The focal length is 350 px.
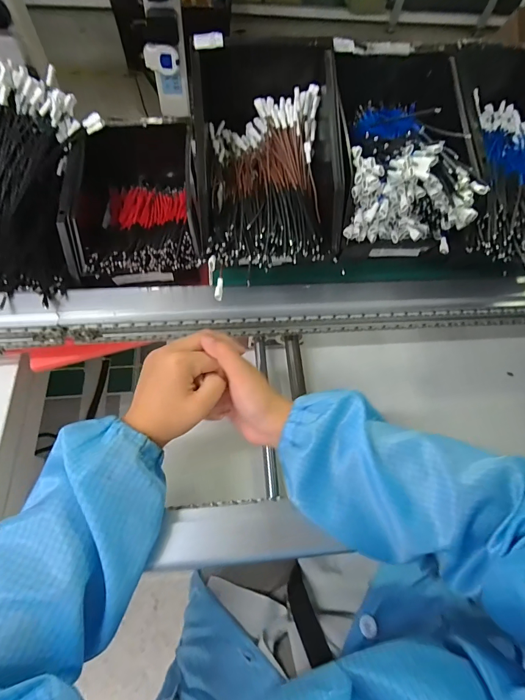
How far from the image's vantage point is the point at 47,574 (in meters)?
0.246

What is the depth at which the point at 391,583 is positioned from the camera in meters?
0.401

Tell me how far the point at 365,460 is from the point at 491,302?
0.365 meters

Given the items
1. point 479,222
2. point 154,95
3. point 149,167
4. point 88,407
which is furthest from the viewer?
point 88,407

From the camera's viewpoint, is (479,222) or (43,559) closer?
(43,559)

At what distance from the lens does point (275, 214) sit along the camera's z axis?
39.1 centimetres

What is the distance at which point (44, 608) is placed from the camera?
23.8 cm

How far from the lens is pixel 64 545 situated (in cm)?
25.6

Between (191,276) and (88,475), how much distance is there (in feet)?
0.935

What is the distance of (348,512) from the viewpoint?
314mm

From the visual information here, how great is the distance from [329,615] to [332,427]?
242 millimetres

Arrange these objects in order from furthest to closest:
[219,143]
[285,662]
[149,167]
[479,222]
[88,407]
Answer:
[88,407] → [149,167] → [219,143] → [479,222] → [285,662]

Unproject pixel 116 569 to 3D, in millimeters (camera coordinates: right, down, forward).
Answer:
(-112, 168, 265)

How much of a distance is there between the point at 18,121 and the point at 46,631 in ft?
1.926

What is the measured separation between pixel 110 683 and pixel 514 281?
1.151 meters

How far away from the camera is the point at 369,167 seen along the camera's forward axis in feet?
1.152

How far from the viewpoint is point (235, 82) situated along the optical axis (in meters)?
0.445

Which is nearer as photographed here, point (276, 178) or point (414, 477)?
point (414, 477)

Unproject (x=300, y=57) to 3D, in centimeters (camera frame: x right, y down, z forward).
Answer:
(4.7, -35.6, 42.1)

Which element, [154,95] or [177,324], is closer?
[177,324]

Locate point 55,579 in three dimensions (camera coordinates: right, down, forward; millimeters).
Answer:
(-147, 163, 246)

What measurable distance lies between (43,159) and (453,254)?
1.898 ft

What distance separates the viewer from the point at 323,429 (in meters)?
0.302
